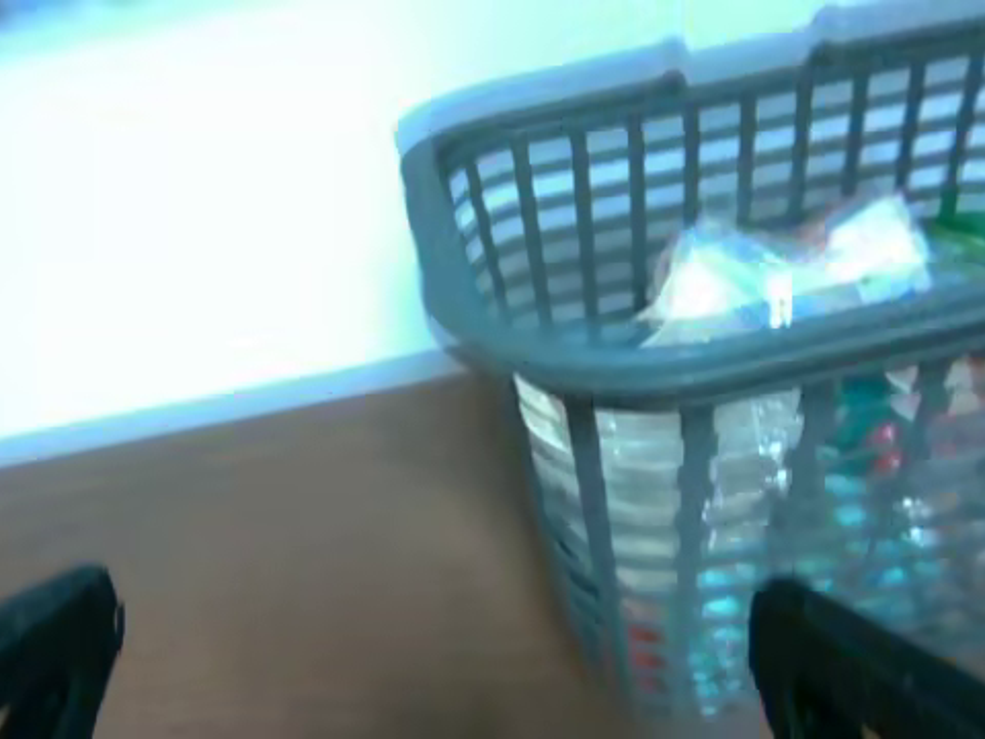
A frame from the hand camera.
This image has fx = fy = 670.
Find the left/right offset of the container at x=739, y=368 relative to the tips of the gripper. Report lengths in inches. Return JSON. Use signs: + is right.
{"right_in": 2.9}
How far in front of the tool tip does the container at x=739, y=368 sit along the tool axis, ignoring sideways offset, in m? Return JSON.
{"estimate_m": 0.074}
